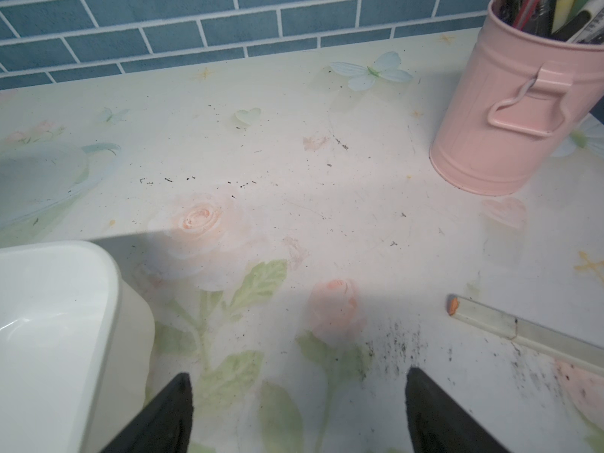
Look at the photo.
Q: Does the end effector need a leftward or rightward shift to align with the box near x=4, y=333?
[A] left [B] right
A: [A] left
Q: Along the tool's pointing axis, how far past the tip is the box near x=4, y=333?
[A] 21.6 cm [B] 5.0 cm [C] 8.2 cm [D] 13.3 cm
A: [C] 8.2 cm
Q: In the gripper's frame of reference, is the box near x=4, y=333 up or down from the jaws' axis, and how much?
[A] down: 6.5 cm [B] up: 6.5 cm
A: [A] down: 6.5 cm
